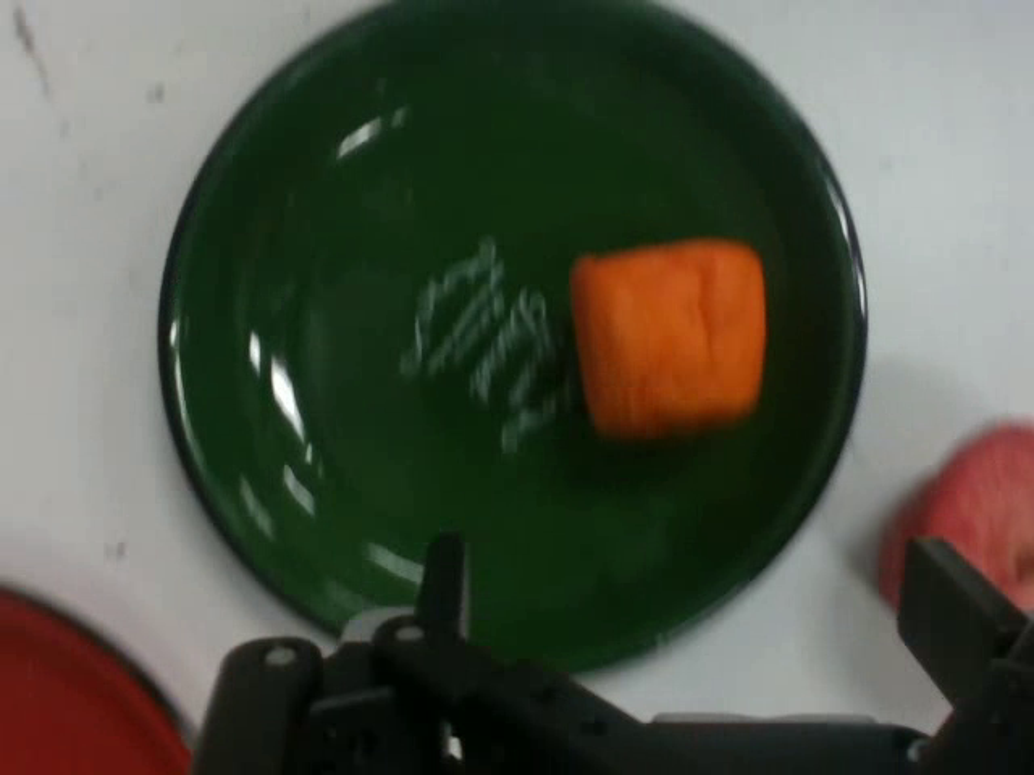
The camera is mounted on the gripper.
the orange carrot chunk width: 55 millimeters
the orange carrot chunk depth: 280 millimeters
